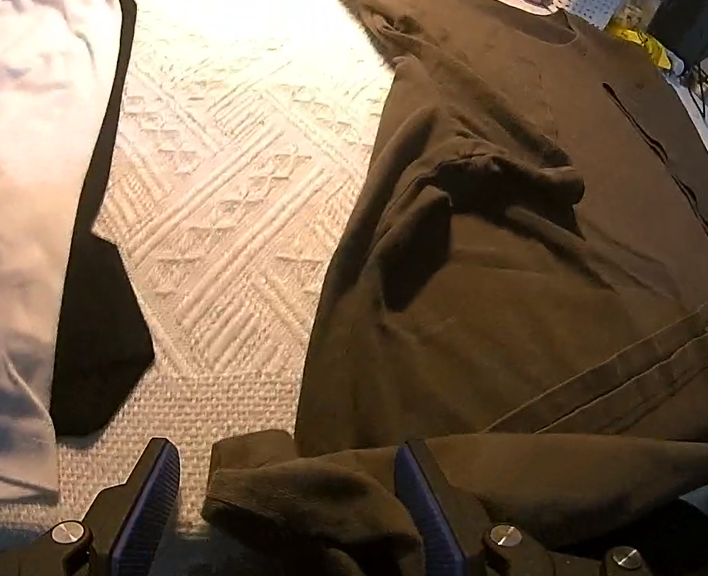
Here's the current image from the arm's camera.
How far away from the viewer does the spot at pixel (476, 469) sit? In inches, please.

4.5 inches

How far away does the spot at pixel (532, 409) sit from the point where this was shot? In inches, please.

6.0 inches

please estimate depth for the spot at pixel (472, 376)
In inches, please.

6.0 inches

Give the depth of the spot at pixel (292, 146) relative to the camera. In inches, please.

7.3 inches

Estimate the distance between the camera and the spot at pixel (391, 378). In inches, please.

5.7 inches

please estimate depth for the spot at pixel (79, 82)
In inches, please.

6.1 inches

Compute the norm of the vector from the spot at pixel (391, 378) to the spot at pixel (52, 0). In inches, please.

11.6 inches

